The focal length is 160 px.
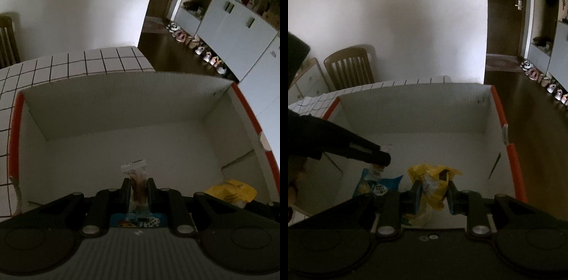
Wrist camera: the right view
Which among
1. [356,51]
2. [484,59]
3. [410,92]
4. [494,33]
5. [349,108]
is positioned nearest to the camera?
[410,92]

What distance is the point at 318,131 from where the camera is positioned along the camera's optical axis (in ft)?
0.314

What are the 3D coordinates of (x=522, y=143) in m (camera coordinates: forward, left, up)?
(1.174, -0.791, -0.023)

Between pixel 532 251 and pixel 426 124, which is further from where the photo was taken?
pixel 426 124

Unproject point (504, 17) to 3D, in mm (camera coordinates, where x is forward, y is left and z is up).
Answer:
(1777, -1189, 1987)

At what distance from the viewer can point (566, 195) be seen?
803mm

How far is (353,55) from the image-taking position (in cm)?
91.7

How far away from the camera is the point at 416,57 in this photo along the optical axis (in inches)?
40.44

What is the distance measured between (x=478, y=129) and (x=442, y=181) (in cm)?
19.6

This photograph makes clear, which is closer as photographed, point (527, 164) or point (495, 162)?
point (495, 162)

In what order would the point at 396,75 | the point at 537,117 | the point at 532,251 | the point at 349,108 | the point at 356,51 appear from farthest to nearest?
the point at 537,117 > the point at 396,75 > the point at 356,51 > the point at 349,108 > the point at 532,251

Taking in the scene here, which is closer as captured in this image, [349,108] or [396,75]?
[349,108]

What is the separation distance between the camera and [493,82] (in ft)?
5.877

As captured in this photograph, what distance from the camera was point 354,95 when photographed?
0.874 feet

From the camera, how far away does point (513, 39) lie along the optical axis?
2.066 metres

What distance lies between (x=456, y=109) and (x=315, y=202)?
0.286 meters

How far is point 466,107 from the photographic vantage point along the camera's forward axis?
10.44 inches

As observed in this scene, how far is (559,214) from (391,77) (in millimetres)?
1606

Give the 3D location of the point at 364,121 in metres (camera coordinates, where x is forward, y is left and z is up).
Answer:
(0.313, 0.131, 0.038)

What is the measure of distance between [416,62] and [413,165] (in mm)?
985

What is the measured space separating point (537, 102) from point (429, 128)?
1764 millimetres

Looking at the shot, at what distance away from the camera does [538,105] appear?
4.808 feet

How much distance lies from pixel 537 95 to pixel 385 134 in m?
1.970
